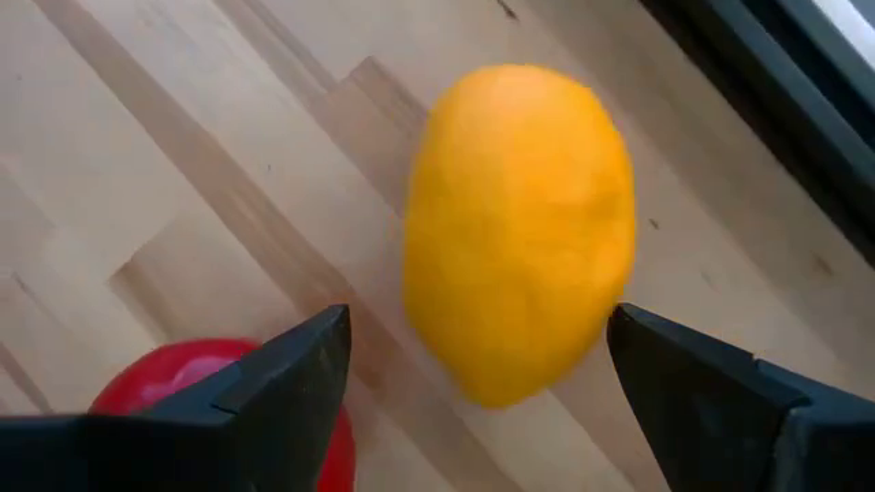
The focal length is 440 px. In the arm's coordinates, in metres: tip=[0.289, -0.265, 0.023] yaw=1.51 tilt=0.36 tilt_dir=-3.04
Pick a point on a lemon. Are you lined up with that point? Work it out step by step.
Lemon: pixel (517, 228)
Going straight down, the gripper lands at: (488, 322)
Error right in the picture: about 0.006 m
Error up in the picture: about 0.022 m
Picture right, in the arm's axes = (cos(yaw), sin(yaw)) = (cos(1.51), sin(1.51)) = (0.061, 0.998)
Picture up, in the arm's axes = (-sin(yaw), cos(yaw)) = (-0.998, 0.061)
Move = error right * picture right + error up * picture up = 0.006 * (0.061, 0.998) + 0.022 * (-0.998, 0.061) = (-0.022, 0.007) m
Goal = tip + move = (0.289, -0.265) + (-0.022, 0.007) = (0.267, -0.258) m
Distance to move = sqrt((-0.022)^2 + 0.007^2) = 0.023 m
Lined up (within 0.02 m)? 0.023 >= 0.02, so no
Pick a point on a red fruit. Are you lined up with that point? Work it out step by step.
Red fruit: pixel (148, 375)
Going straight down, the gripper lands at: (488, 322)
Error right in the picture: about -0.080 m
Error up in the picture: about -0.012 m
Picture right, in the arm's axes = (cos(yaw), sin(yaw)) = (cos(1.51), sin(1.51)) = (0.061, 0.998)
Picture up, in the arm's axes = (-sin(yaw), cos(yaw)) = (-0.998, 0.061)
Move = error right * picture right + error up * picture up = -0.080 * (0.061, 0.998) + (-0.012) * (-0.998, 0.061) = (0.007, -0.081) m
Goal = tip + move = (0.289, -0.265) + (0.007, -0.081) = (0.296, -0.346) m
Distance to move = sqrt(0.007^2 + (-0.081)^2) = 0.081 m
Lined up (within 0.02 m)? 0.081 >= 0.02, so no
